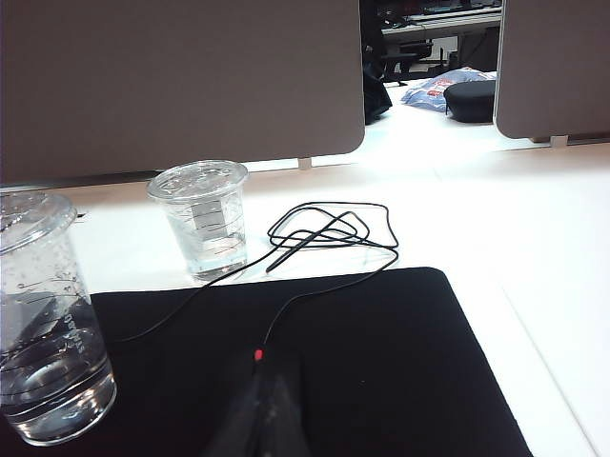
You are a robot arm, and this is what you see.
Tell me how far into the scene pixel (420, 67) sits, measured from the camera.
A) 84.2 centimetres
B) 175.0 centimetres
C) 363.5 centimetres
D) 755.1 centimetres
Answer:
C
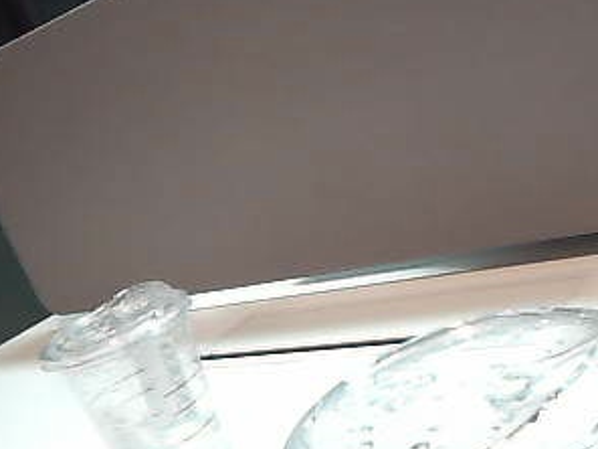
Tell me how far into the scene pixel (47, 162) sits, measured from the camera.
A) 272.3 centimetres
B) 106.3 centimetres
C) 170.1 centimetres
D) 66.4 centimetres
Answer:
B
